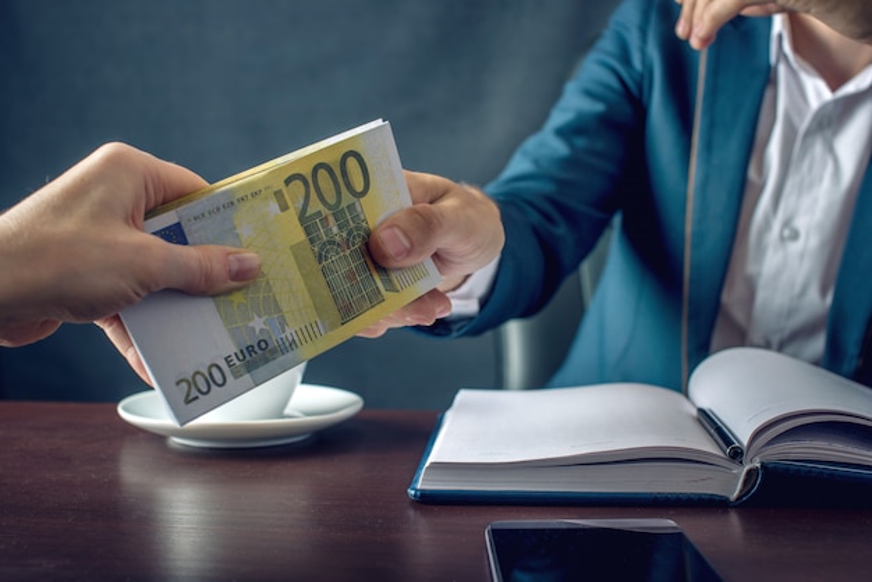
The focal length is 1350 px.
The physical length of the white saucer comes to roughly 13.7 cm.
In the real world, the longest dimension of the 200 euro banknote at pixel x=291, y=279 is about 17.1 cm.
